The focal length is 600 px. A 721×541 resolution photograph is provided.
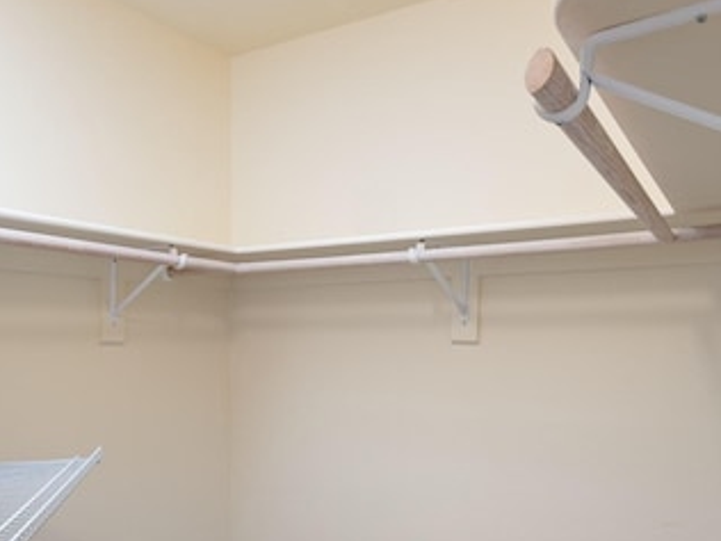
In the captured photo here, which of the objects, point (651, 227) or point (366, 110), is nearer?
point (651, 227)

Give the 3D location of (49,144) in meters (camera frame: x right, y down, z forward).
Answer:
(-0.87, -0.34, 1.72)

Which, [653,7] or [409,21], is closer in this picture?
[653,7]

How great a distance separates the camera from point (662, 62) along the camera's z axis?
71 centimetres

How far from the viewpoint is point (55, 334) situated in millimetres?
1673

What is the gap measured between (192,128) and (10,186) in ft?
2.22

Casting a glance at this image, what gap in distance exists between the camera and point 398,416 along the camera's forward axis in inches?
73.8

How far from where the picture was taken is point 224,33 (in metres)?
2.13

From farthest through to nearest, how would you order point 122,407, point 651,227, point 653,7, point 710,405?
point 122,407 → point 710,405 → point 651,227 → point 653,7

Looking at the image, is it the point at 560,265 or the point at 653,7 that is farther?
the point at 560,265

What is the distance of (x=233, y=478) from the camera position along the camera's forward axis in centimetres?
215

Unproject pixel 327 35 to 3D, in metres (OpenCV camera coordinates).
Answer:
(-0.11, -0.78, 2.11)

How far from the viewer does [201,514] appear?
6.69ft

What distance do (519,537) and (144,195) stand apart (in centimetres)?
155

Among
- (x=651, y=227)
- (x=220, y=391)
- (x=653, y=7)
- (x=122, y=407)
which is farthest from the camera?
(x=220, y=391)

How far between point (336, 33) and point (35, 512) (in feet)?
5.54

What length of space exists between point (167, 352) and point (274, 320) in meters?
0.38

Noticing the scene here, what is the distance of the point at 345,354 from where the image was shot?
1988 mm

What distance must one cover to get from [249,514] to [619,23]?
1992 mm

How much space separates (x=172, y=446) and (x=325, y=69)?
1372 millimetres

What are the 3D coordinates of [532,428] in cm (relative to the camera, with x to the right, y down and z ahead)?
(49, 45, 166)

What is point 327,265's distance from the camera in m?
1.80

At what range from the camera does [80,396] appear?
1705 millimetres
